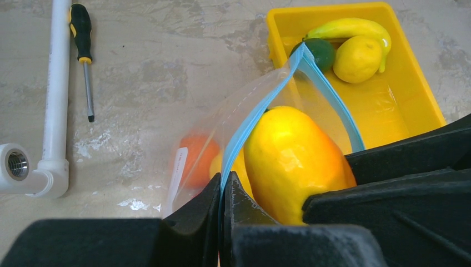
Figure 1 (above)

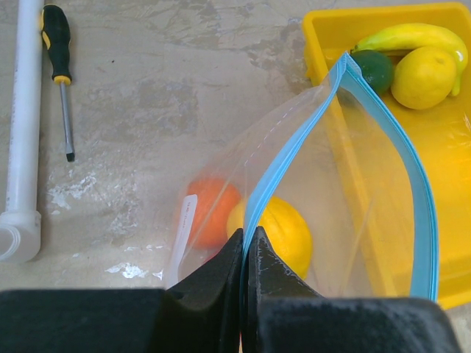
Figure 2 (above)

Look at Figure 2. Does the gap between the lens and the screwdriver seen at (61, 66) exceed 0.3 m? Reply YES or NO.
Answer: YES
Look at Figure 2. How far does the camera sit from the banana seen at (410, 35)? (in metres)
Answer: 0.387
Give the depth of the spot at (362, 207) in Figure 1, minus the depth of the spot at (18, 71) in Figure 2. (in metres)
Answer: -0.282
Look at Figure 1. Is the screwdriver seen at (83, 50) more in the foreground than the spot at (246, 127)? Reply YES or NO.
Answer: NO
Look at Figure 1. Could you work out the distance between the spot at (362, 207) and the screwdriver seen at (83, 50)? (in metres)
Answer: 0.436
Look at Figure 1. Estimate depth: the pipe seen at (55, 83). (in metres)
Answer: 0.342
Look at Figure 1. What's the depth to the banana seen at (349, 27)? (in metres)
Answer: 0.406
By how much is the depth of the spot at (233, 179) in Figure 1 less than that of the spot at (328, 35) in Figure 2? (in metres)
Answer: 0.291
